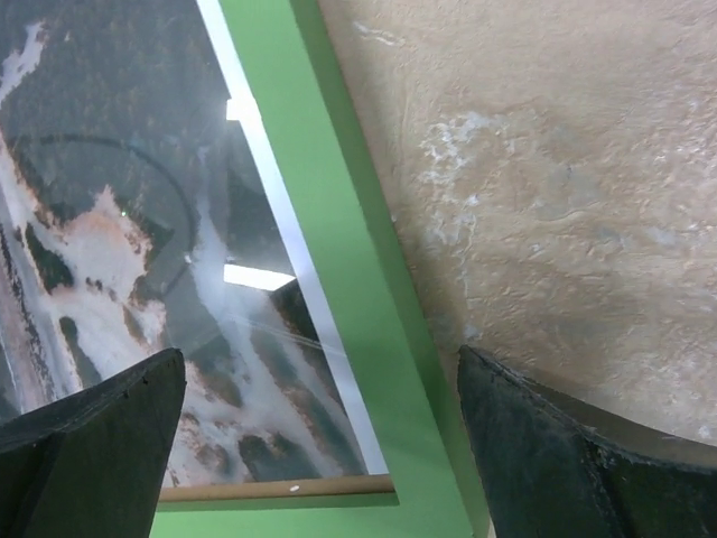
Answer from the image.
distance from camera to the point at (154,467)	11cm
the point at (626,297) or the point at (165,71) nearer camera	The point at (626,297)
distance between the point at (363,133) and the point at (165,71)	7cm
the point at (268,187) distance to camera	15cm
